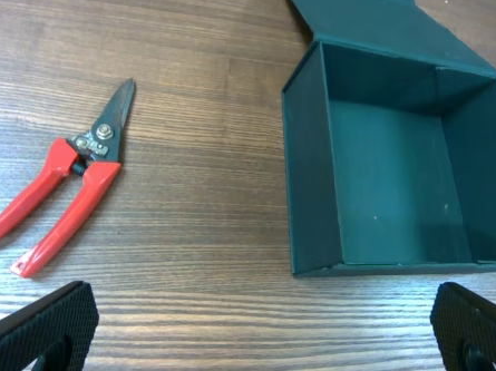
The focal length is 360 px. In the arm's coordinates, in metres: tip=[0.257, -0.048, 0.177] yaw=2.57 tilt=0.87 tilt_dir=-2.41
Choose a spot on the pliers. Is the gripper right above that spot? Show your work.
Pliers: at (84, 155)
Where the gripper would land: (187, 306)
Offset right in the image ≈ -0.086 m
Offset up in the image ≈ 0.105 m
Image right, in the arm's axes = (cos(yaw), sin(yaw)) = (cos(2.57), sin(2.57)) = (-0.841, 0.541)
Image up, in the arm's axes = (-sin(yaw), cos(yaw)) = (-0.541, -0.841)
Move = offset right · image right + offset up · image up = -0.086 · (-0.841, 0.541) + 0.105 · (-0.541, -0.841) = (0.016, -0.135) m
Target = tip + move = (0.257, -0.048) + (0.016, -0.135) = (0.273, -0.183) m
Distance to move = √(0.016² + (-0.135)²) = 0.136 m
Lined up (within 0.02 m)? 0.136 ≥ 0.02, so no
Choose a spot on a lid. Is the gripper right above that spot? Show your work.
Lid: at (359, 10)
Where the gripper would land: (187, 306)
Offset right in the image ≈ 0.150 m
Offset up in the image ≈ 0.292 m
Image right, in the arm's axes = (cos(yaw), sin(yaw)) = (cos(2.57), sin(2.57)) = (-0.841, 0.541)
Image up, in the arm's axes = (-sin(yaw), cos(yaw)) = (-0.541, -0.841)
Move = offset right · image right + offset up · image up = 0.150 · (-0.841, 0.541) + 0.292 · (-0.541, -0.841) = (-0.284, -0.164) m
Target = tip + move = (0.257, -0.048) + (-0.284, -0.164) = (-0.027, -0.212) m
Distance to move = √((-0.284)² + (-0.164)²) = 0.328 m
Lined up (within 0.02 m)? 0.328 ≥ 0.02, so no
